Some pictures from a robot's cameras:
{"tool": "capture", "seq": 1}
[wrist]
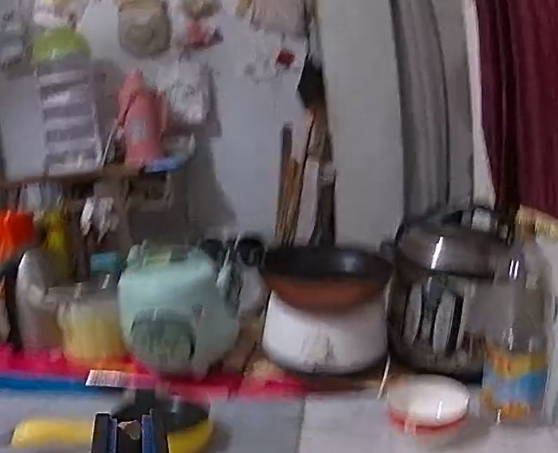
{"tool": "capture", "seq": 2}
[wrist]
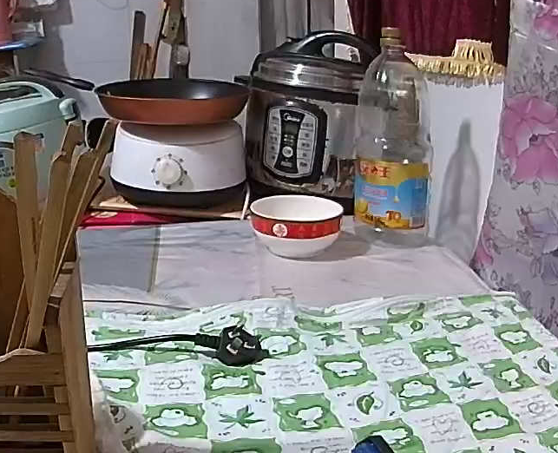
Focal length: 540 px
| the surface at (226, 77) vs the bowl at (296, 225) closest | bowl at (296, 225) |
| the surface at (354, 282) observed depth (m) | 0.60 |
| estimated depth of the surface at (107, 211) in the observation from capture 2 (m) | 0.84 |
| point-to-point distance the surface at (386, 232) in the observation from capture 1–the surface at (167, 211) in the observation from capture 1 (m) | 0.96 |
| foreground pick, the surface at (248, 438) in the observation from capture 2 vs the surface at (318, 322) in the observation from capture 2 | surface at (248, 438) in the observation from capture 2 |
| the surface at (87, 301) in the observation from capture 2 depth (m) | 0.53 |
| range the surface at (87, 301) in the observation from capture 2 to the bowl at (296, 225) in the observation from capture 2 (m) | 0.26 |
